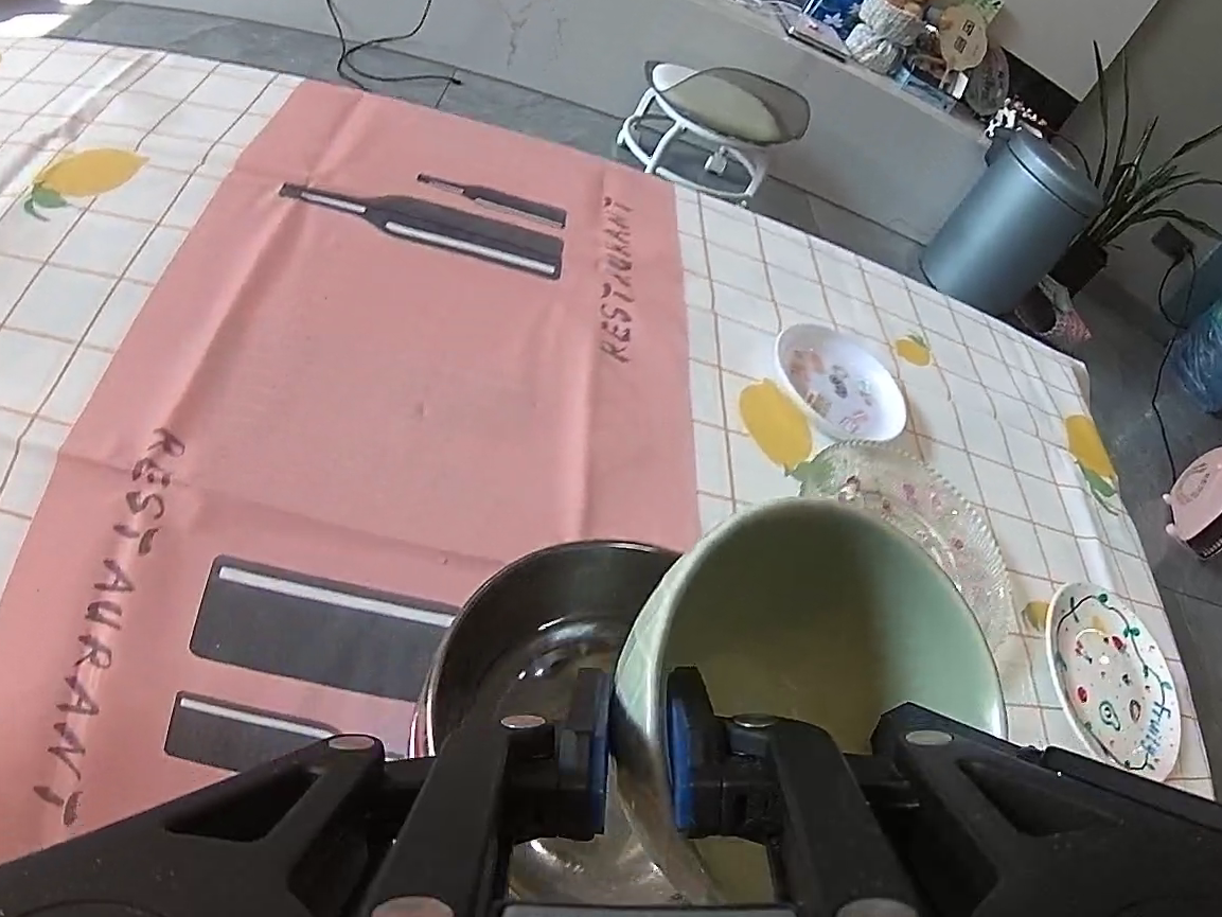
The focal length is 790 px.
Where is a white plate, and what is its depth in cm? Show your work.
Pixel: (829, 372)
Endpoints: (792, 325), (886, 440)
Apparent size = sqrt((886 - 792)**2 + (440 - 325)**2) = 149 px
Physical size ~ 9.3 cm
Depth = focal length * physical size / apparent size = 790 * 9.3 / 149 = 49.3 cm
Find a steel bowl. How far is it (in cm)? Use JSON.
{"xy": [558, 612], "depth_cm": 21.9}
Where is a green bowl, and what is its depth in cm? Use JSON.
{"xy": [804, 612], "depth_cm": 18.6}
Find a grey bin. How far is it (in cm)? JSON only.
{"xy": [1028, 205], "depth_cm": 136.3}
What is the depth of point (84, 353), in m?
0.289
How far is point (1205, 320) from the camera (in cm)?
197.7
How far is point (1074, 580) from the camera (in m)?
0.485
